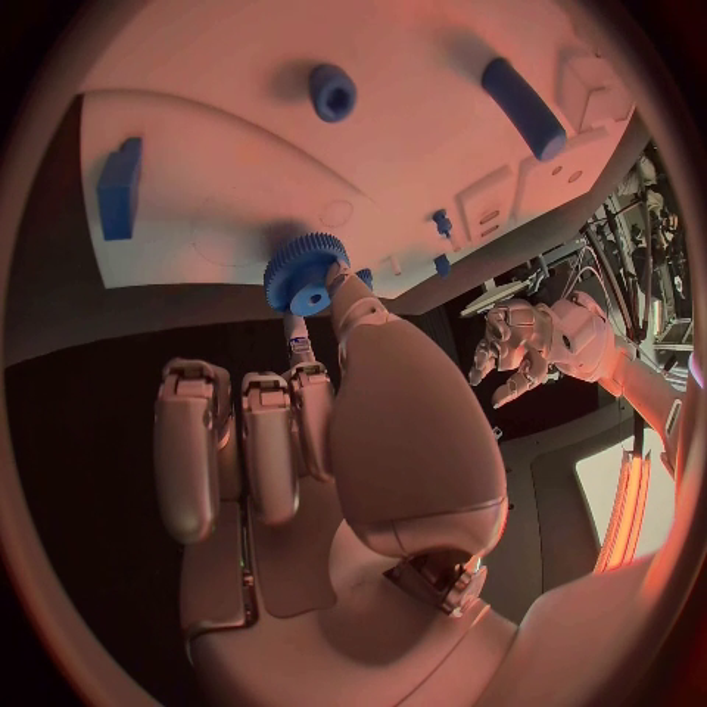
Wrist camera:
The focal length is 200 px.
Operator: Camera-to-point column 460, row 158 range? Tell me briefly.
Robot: Point column 460, row 158 sits about 9.6 centimeters away.
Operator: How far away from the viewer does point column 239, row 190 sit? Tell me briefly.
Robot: 7.6 centimeters.
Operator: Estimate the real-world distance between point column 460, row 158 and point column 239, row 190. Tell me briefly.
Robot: approx 13.5 centimeters
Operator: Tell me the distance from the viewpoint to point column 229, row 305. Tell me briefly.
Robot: I'd estimate 18.1 centimeters.
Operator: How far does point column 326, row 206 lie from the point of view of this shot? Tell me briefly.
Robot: About 11.0 centimeters from the camera.
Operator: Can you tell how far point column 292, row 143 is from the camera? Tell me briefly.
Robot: It's about 6.6 centimeters away.
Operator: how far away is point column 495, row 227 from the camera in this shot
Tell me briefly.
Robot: It's 19.4 centimeters away.
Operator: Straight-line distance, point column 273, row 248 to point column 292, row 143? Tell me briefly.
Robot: 6.8 centimeters or so.
